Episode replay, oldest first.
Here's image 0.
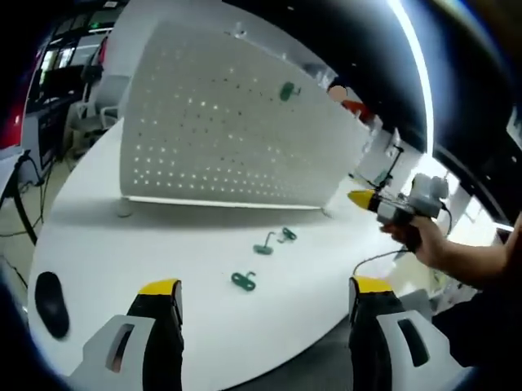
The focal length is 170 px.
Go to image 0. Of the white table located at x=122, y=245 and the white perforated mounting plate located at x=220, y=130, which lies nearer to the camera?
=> the white table
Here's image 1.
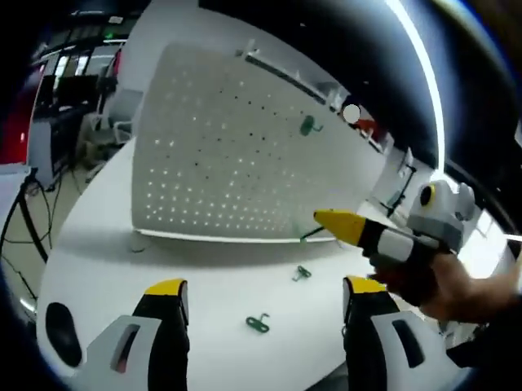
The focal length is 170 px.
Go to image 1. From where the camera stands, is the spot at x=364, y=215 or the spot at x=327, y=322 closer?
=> the spot at x=327, y=322
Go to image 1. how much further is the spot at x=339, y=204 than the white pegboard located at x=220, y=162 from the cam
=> ~0.228 meters
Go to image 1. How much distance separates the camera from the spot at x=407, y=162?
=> ~1.521 meters
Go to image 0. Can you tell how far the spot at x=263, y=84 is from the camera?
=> ~0.285 meters
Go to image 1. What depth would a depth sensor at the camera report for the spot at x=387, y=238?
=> ~0.115 meters
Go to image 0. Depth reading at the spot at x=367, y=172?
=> ~4.212 meters
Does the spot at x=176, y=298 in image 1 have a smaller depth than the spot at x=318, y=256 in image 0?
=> yes
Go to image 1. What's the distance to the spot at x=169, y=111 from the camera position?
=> ~0.211 meters
